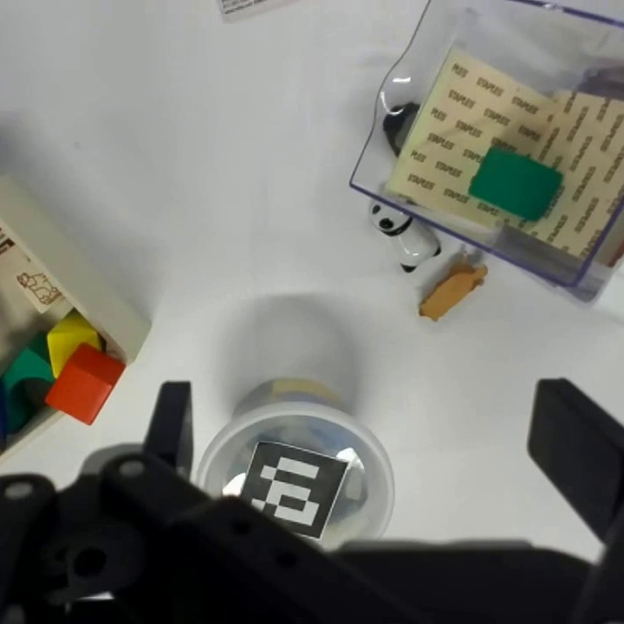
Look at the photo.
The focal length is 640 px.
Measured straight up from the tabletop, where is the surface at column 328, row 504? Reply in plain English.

The surface at column 328, row 504 is 3.1 inches above the tabletop.

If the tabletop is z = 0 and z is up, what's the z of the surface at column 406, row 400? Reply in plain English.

Relative to the tabletop, the height of the surface at column 406, row 400 is 0.0 inches.

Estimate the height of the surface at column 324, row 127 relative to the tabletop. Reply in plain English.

Measured up from the tabletop, the surface at column 324, row 127 is at 0.0 inches.

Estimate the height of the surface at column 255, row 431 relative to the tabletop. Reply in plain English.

Relative to the tabletop, the height of the surface at column 255, row 431 is 3.0 inches.

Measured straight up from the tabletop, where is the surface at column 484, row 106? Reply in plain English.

Relative to the tabletop, the height of the surface at column 484, row 106 is 1.3 inches.

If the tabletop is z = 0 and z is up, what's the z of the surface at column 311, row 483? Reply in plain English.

Relative to the tabletop, the height of the surface at column 311, row 483 is 3.1 inches.

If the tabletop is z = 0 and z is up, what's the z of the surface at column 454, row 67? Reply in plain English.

Relative to the tabletop, the height of the surface at column 454, row 67 is 1.4 inches.

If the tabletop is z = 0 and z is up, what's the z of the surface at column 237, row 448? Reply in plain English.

Measured up from the tabletop, the surface at column 237, row 448 is at 2.9 inches.

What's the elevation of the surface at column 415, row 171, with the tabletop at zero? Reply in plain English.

Relative to the tabletop, the height of the surface at column 415, row 171 is 1.4 inches.

